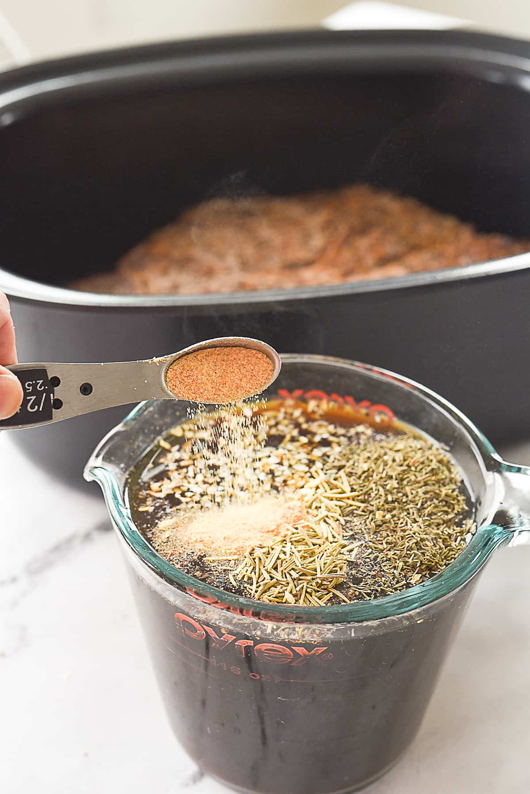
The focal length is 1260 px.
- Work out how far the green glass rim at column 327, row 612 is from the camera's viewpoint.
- 33.5 centimetres
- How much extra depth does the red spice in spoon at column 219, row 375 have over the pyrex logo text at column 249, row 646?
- 5.7 centimetres
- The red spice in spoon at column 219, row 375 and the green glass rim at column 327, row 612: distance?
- 9.9 centimetres
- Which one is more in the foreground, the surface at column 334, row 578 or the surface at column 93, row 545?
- the surface at column 334, row 578
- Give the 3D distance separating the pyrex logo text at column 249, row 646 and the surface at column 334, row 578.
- 3.4 centimetres
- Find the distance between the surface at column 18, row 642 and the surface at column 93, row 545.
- 5.4 centimetres
